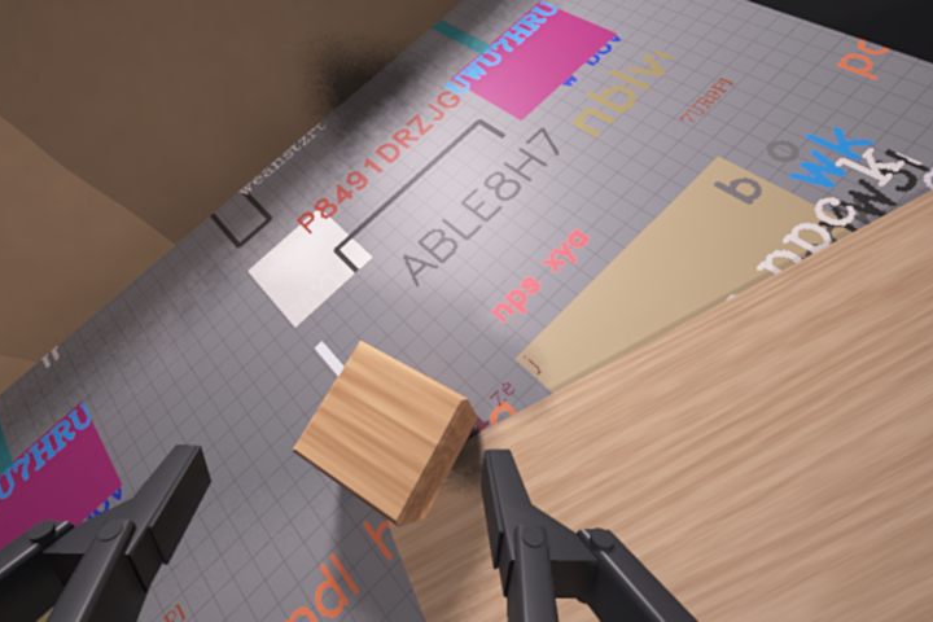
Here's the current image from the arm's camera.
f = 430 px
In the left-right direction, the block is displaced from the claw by 0.4 inches to the right.
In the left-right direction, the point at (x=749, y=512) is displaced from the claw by 5.3 inches to the right.
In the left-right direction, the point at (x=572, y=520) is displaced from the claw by 3.0 inches to the right.
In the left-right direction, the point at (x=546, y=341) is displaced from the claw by 3.0 inches to the right.
